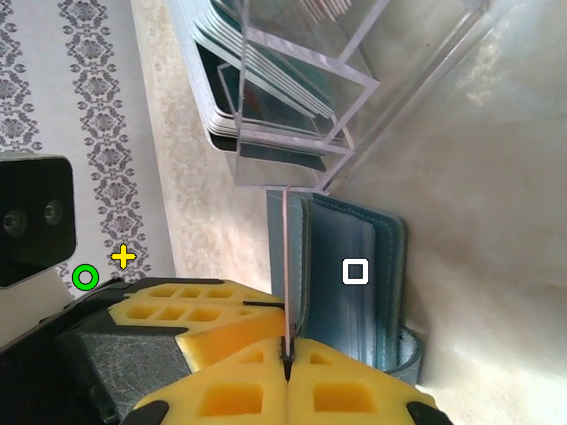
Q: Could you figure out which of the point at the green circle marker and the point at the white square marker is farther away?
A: point at the green circle marker
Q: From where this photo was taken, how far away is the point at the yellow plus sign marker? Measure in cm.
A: 67.2
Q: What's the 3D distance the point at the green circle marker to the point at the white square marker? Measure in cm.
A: 63.7
